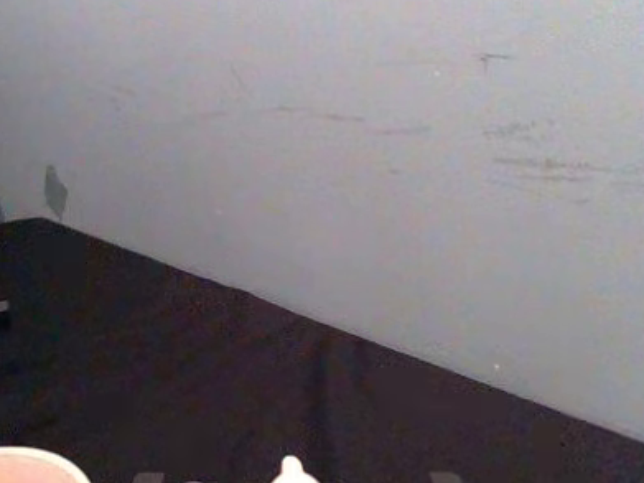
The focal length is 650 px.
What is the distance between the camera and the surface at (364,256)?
I'd say 19.9 inches.
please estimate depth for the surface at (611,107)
The surface at (611,107) sits about 14.0 inches away.
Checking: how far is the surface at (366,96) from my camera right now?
Its depth is about 18.0 inches.
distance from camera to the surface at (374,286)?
Depth: 20.1 inches.
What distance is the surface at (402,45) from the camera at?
About 16.7 inches from the camera.
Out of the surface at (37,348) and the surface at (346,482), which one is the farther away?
The surface at (37,348) is the more distant one.
